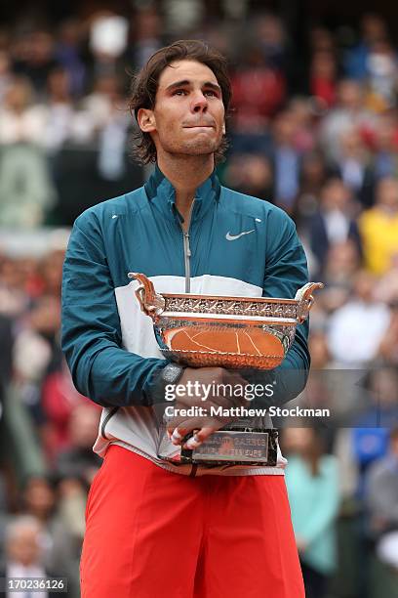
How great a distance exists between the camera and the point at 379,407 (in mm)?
3988

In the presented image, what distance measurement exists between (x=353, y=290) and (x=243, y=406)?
28.0 feet

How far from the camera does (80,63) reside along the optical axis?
16969 millimetres

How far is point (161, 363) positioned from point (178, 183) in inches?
25.3

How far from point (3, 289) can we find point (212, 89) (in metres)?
7.83

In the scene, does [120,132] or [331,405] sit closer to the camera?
[331,405]

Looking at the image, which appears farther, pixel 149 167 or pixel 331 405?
pixel 149 167

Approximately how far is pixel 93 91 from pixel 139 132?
11.7 meters

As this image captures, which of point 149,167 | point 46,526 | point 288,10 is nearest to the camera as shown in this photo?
point 46,526

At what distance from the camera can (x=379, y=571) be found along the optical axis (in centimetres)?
922

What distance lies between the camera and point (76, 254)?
410 cm

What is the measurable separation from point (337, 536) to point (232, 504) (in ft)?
18.6

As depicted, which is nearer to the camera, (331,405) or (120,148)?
(331,405)

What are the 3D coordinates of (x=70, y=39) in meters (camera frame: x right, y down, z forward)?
(-1.61, -3.25, 17.64)

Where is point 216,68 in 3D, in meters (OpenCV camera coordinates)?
(0.05, -0.69, 4.23)

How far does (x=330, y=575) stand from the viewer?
9.48 m

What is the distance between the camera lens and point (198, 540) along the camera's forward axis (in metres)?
3.98

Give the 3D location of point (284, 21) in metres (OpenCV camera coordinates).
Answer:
(1.22, -3.96, 20.06)

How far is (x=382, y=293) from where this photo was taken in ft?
39.5

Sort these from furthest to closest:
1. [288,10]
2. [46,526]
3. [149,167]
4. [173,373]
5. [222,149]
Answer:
[288,10]
[149,167]
[46,526]
[222,149]
[173,373]

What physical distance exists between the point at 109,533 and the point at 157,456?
255mm

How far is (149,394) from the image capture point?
3.79 metres

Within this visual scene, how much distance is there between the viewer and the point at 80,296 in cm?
405
